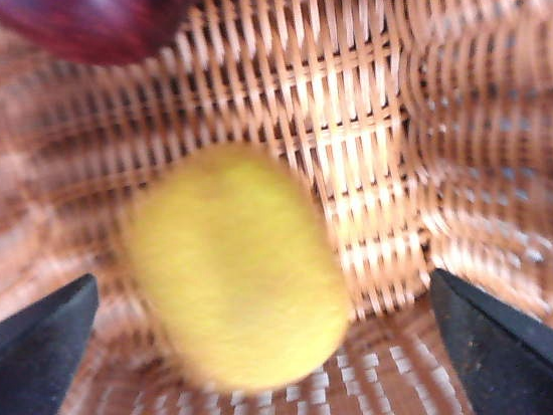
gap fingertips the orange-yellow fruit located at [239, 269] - 1.2 cm
